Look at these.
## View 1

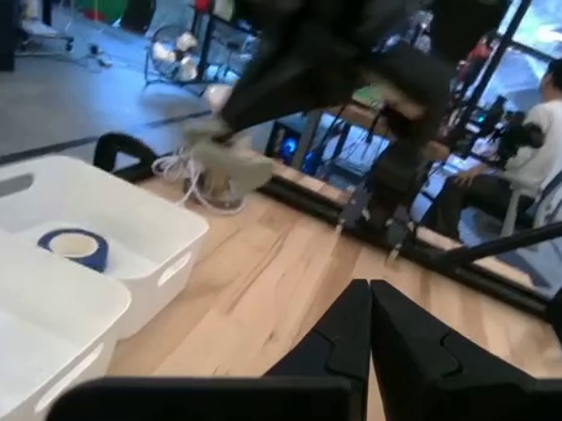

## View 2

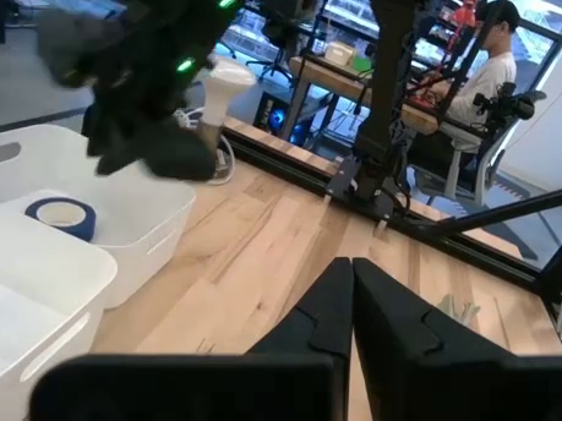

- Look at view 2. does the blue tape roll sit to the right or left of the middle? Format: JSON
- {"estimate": "left"}
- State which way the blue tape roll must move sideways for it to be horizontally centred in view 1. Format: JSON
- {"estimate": "right"}
